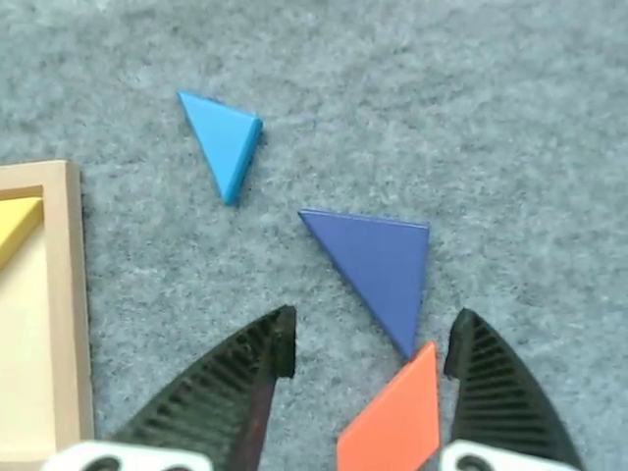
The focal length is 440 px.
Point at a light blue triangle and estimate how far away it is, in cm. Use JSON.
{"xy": [223, 137], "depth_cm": 16.3}
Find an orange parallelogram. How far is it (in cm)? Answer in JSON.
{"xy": [397, 417], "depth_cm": 15.1}
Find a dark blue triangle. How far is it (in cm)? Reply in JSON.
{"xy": [379, 259], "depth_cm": 15.4}
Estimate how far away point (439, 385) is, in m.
0.159
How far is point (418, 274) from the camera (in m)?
0.153
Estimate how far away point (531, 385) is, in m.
0.094
